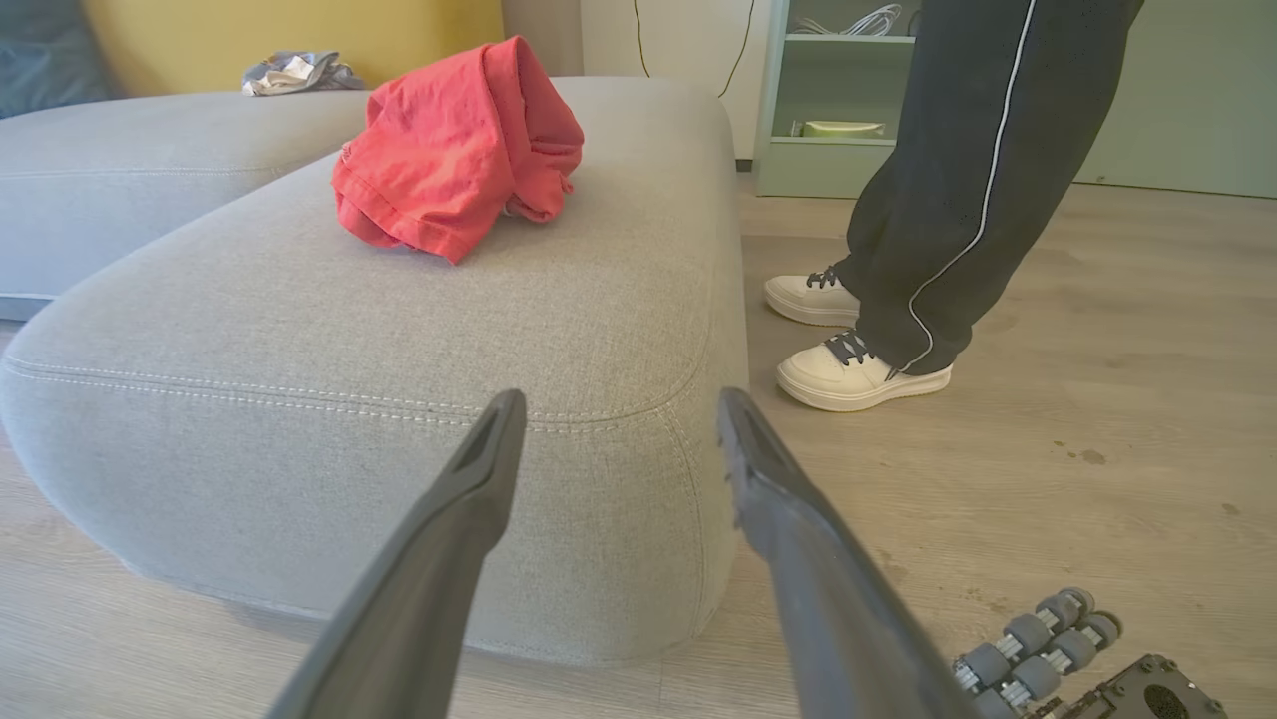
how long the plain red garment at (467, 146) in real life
0.178 m
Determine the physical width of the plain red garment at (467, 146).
0.117 m
